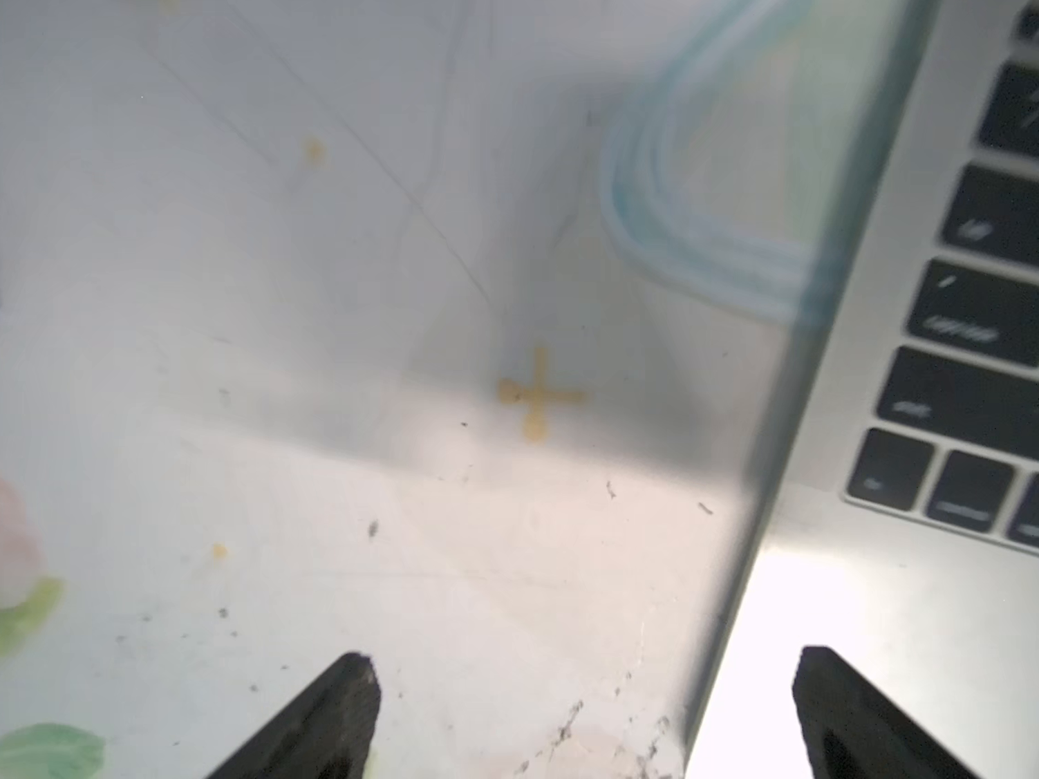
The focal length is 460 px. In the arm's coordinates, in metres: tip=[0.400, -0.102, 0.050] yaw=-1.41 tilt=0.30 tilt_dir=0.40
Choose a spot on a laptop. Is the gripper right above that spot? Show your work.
Laptop: at (1013, 544)
Spot straight below the gripper: (596, 561)
Offset right in the image: about 0.101 m
Offset up in the image: about 0.013 m
Image right, in the arm's axes = (cos(yaw), sin(yaw)) = (cos(-1.41), sin(-1.41)) = (0.160, -0.987)
Image up, in the arm's axes = (-sin(yaw), cos(yaw)) = (0.987, 0.160)
Move = offset right * image right + offset up * image up = 0.101 * (0.160, -0.987) + 0.013 * (0.987, 0.160) = (0.029, -0.098) m
Goal = tip + move = (0.400, -0.102) + (0.029, -0.098) = (0.429, -0.200) m
Length of the move = sqrt(0.029^2 + (-0.098)^2) = 0.102 m
Lined up (within 0.02 m)? 0.102 >= 0.02, so no
